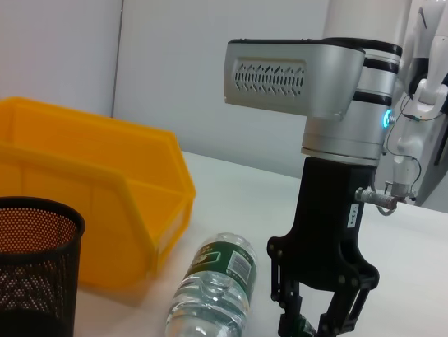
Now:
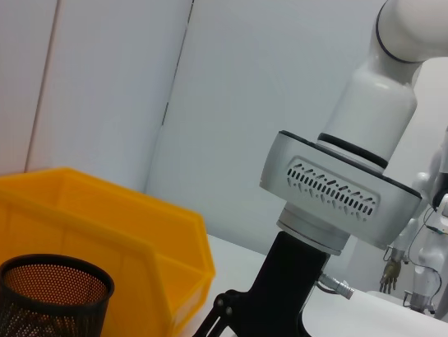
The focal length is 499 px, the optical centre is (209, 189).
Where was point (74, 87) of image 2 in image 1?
[8, 2]
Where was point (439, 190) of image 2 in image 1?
[414, 77]
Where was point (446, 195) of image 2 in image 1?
[422, 81]
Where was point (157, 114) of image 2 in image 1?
[112, 26]
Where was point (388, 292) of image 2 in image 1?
hidden
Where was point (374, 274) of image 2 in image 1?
hidden
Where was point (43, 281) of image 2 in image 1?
[6, 227]
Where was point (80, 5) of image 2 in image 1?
out of view
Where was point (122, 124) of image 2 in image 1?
[74, 41]
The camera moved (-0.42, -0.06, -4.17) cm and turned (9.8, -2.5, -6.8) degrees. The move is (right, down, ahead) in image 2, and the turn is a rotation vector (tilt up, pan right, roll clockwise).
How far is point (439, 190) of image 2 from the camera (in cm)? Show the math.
Match in image 1: (414, 77)
Lens distortion: small
Without the rotation = (414, 77) rotated by (-9.8, 2.5, 6.8) degrees = (443, 189)
Disparity in x = 443 − 439 = 4 px, too small to triangulate
Depth by eye ≈ 197.3 cm
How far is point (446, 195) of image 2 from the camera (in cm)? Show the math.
Match in image 1: (422, 81)
Lens distortion: small
Without the rotation = (422, 81) rotated by (-9.8, 2.5, 6.8) degrees = (451, 194)
Disparity in x = 451 − 446 = 5 px, too small to triangulate
Depth by eye ≈ 181.0 cm
